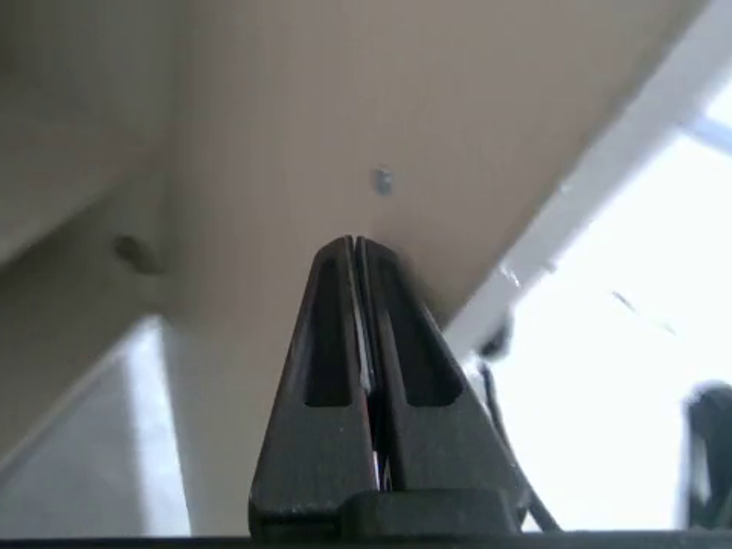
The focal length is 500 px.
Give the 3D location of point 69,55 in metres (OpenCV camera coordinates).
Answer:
(-0.266, -0.197, 0.420)

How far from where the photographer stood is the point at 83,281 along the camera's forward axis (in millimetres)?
600

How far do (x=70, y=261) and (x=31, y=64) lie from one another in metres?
0.252

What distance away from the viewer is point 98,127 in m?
0.452

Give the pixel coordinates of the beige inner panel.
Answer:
[290, 122]

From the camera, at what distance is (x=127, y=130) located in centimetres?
45.3

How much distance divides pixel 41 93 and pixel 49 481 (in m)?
0.461

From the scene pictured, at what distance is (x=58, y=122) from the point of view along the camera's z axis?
0.436m

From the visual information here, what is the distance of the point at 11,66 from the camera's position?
44.1cm

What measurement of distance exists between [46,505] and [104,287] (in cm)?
27.9

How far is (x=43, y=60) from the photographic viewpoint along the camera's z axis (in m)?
0.430

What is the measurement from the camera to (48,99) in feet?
1.469

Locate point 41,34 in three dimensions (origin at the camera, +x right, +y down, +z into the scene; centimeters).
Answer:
(-28.9, -21.5, 41.5)

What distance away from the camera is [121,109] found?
17.36 inches
